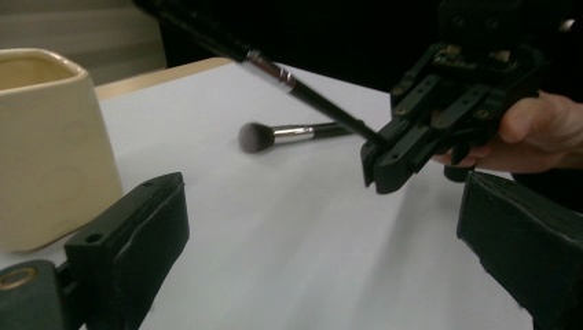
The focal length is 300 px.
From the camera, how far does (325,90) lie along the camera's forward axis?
1.643 feet

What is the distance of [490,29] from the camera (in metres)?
0.170

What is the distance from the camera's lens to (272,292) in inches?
7.62

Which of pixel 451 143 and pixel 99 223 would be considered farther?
pixel 451 143

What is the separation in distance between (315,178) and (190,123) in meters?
0.176

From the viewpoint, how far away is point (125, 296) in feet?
0.205

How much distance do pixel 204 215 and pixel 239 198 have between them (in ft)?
0.115

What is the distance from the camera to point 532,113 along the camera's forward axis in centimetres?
16.5

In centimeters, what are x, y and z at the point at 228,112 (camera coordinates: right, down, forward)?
(-8.5, -7.2, 40.1)

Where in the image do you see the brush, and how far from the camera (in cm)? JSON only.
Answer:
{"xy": [289, 81], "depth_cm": 9.6}

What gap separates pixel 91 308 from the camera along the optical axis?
2.38 inches

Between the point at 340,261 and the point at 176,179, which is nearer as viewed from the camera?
the point at 176,179

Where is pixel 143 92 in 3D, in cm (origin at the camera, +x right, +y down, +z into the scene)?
(-21.3, -10.4, 42.6)

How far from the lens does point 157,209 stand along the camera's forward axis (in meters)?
0.076

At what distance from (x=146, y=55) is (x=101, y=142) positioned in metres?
1.659

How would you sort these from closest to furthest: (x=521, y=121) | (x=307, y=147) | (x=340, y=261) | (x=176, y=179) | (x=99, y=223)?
(x=99, y=223)
(x=176, y=179)
(x=521, y=121)
(x=340, y=261)
(x=307, y=147)

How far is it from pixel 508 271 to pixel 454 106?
0.391 feet

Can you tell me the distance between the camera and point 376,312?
0.620 feet
